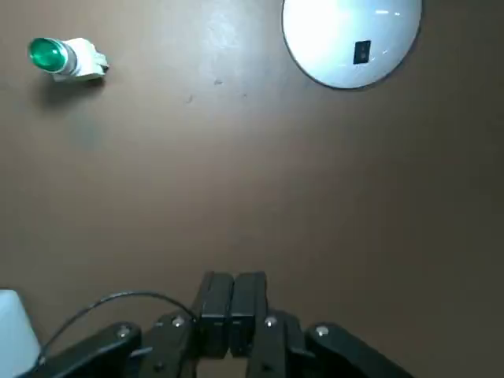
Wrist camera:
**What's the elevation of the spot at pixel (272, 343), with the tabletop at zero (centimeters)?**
27.6 cm

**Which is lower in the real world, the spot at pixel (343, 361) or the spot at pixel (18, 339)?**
the spot at pixel (18, 339)

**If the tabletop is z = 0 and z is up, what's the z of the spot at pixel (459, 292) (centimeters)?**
0.0 cm

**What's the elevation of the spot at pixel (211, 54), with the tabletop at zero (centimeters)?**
0.0 cm

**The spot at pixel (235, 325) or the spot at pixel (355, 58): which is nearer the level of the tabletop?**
the spot at pixel (355, 58)

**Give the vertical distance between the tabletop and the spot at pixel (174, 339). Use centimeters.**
27.3 cm

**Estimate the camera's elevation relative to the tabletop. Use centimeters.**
34.8 cm

